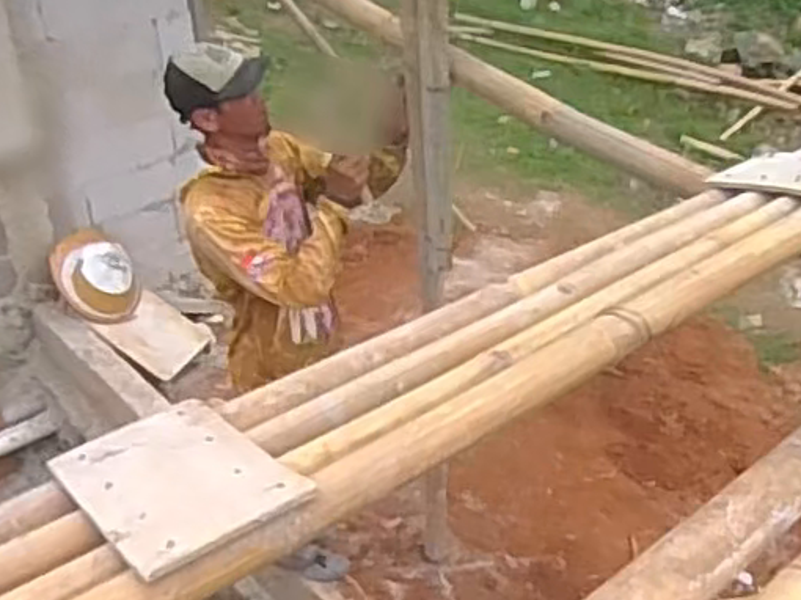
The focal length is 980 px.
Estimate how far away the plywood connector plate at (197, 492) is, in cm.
95.0
